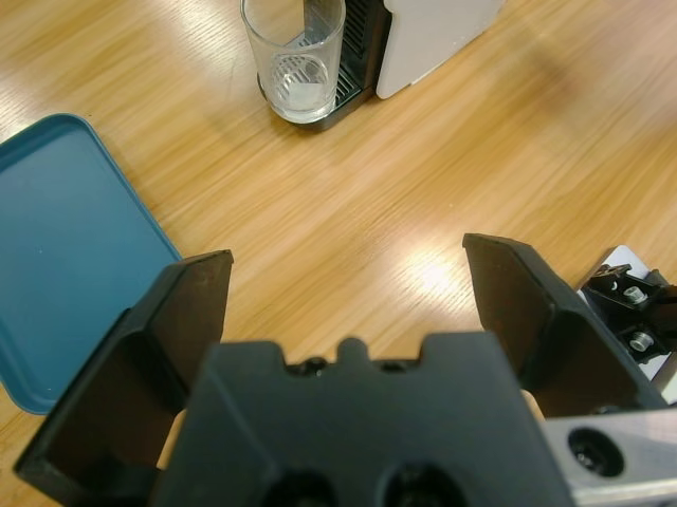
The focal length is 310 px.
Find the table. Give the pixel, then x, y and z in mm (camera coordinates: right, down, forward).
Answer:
(423,180), at (79, -96, 319)

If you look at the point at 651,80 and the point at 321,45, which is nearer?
the point at 321,45

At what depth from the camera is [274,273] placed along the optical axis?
0.289 meters

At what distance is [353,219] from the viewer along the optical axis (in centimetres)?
30.5

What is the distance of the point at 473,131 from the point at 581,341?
12.66 inches

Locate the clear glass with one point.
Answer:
(294, 58)

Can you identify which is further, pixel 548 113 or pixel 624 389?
pixel 548 113

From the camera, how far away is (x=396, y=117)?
328 millimetres

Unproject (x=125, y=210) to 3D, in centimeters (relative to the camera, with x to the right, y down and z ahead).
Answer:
(-20.1, -5.8, 28.5)

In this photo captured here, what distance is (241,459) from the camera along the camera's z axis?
42mm

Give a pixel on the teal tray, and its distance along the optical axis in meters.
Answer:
[63, 243], 0.276 meters

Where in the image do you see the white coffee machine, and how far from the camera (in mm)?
(434, 36), 284 mm

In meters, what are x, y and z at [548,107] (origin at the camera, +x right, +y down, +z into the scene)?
(0.226, -0.186, 0.347)

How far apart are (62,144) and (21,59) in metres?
0.118

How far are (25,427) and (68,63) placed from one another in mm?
343

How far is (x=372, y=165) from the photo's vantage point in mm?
317

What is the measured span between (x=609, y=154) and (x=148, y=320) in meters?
0.458

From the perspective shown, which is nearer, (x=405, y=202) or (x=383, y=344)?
(x=383, y=344)

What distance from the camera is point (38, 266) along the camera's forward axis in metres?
0.271

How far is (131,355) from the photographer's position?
72 mm

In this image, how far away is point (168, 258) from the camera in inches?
11.11
